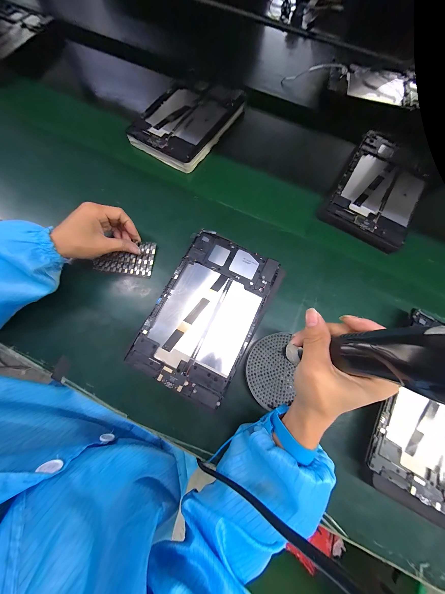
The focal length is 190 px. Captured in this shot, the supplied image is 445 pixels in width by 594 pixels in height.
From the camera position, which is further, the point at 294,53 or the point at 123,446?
the point at 294,53

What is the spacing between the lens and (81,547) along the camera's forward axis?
0.518 ft

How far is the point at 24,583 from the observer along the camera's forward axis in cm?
12.2

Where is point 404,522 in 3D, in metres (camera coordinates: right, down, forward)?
(0.234, 0.290, 0.242)

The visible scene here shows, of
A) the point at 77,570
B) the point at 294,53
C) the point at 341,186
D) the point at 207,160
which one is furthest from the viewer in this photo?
the point at 294,53

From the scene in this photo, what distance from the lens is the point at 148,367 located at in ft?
0.878

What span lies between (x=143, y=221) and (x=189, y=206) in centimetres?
9.2

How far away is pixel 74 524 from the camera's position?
0.162m

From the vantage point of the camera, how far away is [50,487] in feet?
0.548

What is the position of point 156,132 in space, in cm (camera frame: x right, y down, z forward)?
(-13.4, -33.3, 38.2)

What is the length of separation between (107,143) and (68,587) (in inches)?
24.67

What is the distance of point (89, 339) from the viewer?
0.297 m

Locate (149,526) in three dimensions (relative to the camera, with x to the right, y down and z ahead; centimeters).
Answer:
(-7.8, 24.7, 20.3)

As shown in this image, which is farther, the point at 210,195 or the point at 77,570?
the point at 210,195

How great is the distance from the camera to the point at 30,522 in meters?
0.144

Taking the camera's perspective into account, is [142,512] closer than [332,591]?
Yes

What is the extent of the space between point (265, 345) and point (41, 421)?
1.025 feet

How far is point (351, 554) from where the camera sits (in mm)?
415

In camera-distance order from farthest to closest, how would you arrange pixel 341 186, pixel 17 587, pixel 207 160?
pixel 207 160, pixel 341 186, pixel 17 587

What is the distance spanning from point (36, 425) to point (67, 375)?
6.6 cm

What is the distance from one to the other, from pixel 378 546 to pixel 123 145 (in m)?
0.778

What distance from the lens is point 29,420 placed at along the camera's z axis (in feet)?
0.748

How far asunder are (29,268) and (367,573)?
2.635 ft
